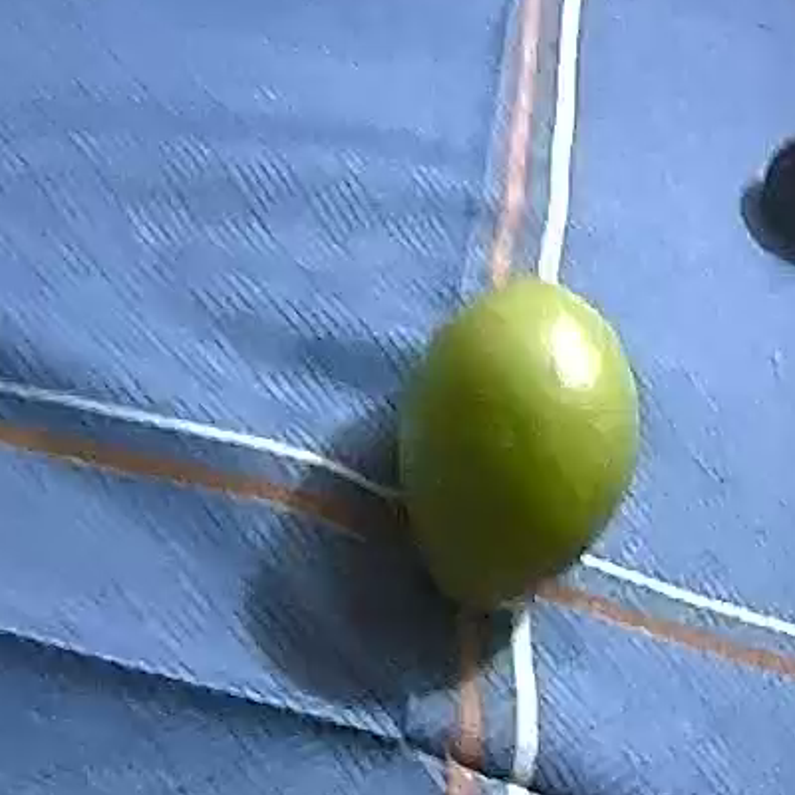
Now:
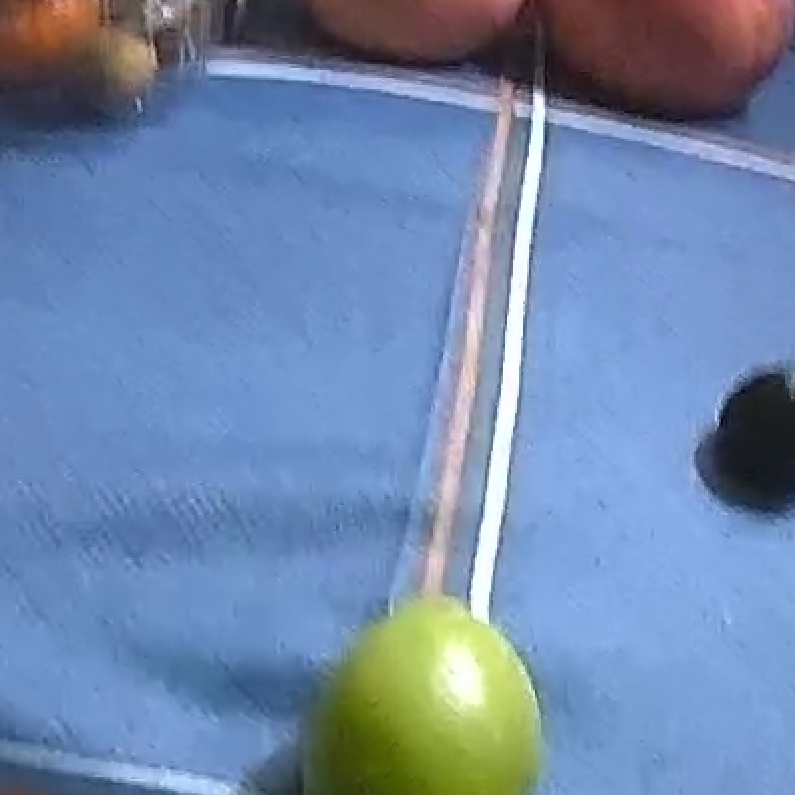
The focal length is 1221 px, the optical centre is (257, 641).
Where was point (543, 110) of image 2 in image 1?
out of view
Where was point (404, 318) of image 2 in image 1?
[461, 32]
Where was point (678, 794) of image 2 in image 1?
[738, 513]
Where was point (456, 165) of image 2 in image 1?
out of view
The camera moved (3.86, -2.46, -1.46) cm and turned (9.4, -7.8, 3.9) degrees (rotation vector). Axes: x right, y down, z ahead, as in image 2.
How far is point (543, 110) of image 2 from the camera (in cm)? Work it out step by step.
In image 1: out of view, so can't triangulate
Depth ≈ 32.1 cm
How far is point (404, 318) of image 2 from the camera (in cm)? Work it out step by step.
In image 1: (461, 32)
Lens distortion: too large to triangulate
Depth ≈ 27.4 cm
